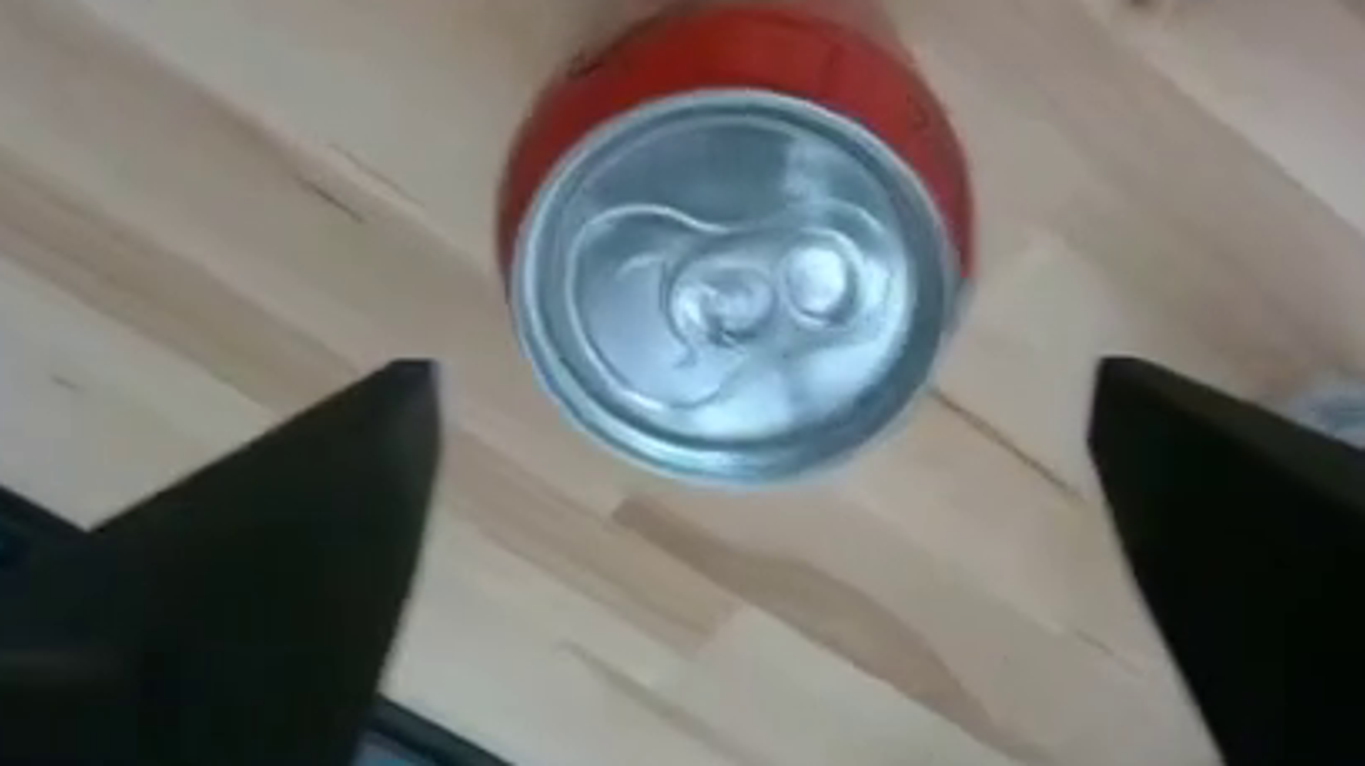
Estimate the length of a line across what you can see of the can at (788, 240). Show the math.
Real span: about 5.9 cm
Opposite edges: (553, 81), (941, 343)
Span in the image = sqrt((941 - 553)^2 + (343 - 81)^2) = 468 px
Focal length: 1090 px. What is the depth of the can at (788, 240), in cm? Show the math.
Distance from the camera = focal length * real span / span in the image = 1090 * 5.9 / 468 = 13.7 cm
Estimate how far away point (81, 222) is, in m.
0.271
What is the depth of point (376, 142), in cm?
25.8
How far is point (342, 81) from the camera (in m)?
0.253
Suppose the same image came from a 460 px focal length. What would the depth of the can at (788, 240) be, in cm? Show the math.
Distance from the camera = focal length * real span / span in the image = 460 * 5.9 / 468 = 5.8 cm
